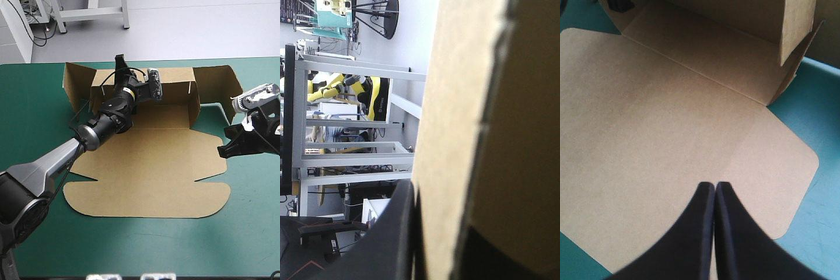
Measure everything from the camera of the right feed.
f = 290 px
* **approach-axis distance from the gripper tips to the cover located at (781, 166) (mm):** 232
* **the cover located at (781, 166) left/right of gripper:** right
